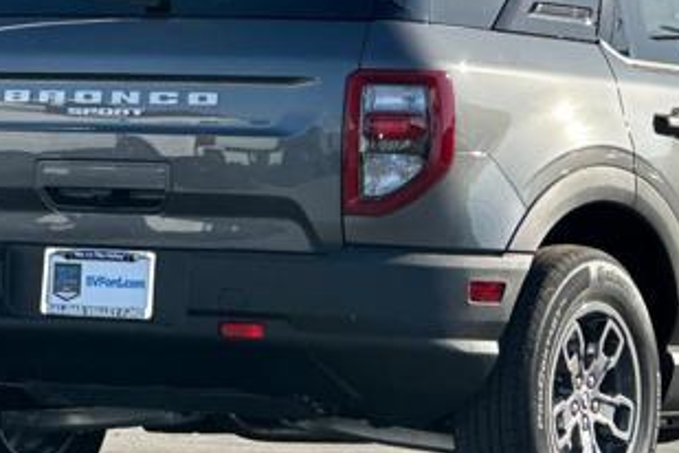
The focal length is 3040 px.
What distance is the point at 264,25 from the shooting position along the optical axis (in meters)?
8.21

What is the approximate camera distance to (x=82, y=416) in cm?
895

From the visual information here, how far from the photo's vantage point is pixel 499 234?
8148mm

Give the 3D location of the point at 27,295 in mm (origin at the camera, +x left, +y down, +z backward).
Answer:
(851, 189, -8367)

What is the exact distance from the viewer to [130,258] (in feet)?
27.0

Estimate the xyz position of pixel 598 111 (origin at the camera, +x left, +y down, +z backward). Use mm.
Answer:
(-728, -324, -8525)

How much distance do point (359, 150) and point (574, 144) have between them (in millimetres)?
723

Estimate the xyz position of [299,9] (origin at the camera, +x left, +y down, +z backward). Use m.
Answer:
(0.11, -0.59, -8.24)

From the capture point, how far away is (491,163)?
8.11 m

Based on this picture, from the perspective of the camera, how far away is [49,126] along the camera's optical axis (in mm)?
8346

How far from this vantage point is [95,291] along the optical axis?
828cm

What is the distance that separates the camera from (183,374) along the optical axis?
324 inches

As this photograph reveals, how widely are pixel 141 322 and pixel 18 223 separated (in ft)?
1.59

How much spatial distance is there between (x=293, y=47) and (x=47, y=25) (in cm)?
80

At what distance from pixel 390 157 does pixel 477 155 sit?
0.82 ft

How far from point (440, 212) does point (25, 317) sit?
1.21m

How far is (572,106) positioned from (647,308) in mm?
750

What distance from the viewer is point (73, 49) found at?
8.39 m
